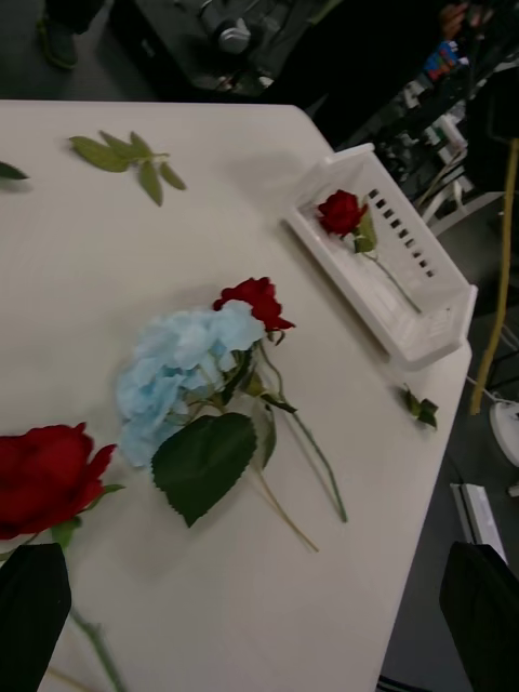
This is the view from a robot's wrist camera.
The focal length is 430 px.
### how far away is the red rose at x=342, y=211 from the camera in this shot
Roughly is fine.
0.74 m.

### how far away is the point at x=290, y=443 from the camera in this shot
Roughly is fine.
0.50 m.

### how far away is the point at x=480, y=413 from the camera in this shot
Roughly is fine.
2.68 m.

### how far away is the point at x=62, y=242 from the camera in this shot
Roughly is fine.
0.42 m.

